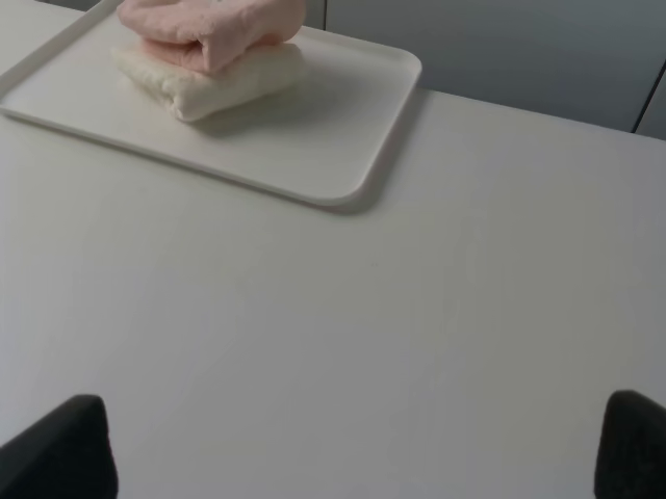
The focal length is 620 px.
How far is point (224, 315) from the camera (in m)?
0.449
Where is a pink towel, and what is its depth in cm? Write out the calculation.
Position in the image: (198, 35)
Edges: (142, 36), (291, 36)
Span in the image = 291 - 142 = 149 px
Real span: about 14.1 cm
Distance = focal length * real span / span in the image = 620 * 14.1 / 149 = 58.7 cm
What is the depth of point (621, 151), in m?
0.605
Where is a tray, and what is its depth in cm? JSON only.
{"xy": [306, 142], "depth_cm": 58.8}
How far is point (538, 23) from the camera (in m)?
0.723
